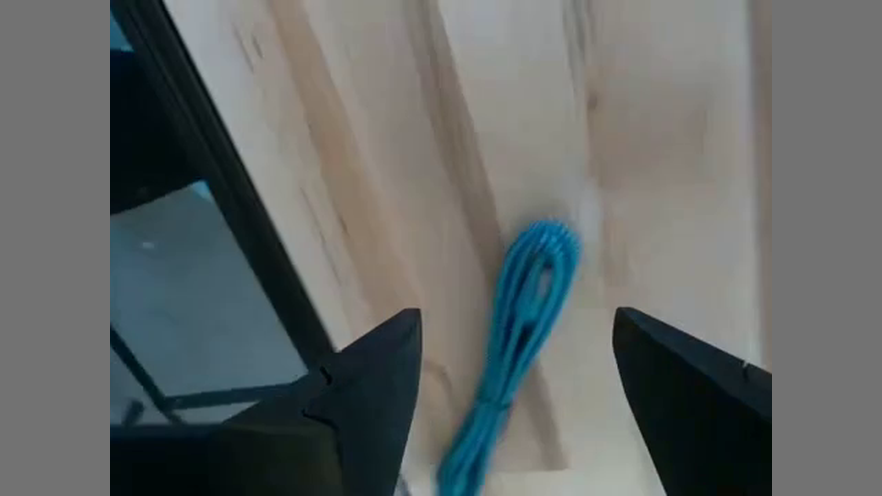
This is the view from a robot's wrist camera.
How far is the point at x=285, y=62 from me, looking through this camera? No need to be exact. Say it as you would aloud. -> Seven inches
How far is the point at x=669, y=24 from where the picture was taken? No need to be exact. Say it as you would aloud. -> Five inches
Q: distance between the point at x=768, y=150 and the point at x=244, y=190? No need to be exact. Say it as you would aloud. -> Eight inches
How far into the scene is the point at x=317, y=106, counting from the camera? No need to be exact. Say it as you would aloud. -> Seven inches
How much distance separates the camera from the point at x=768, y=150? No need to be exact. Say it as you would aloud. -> Five inches
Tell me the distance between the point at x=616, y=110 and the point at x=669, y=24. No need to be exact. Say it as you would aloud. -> One inch
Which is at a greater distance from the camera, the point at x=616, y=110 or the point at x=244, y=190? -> The point at x=244, y=190
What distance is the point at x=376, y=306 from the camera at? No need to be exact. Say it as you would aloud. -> Eight inches
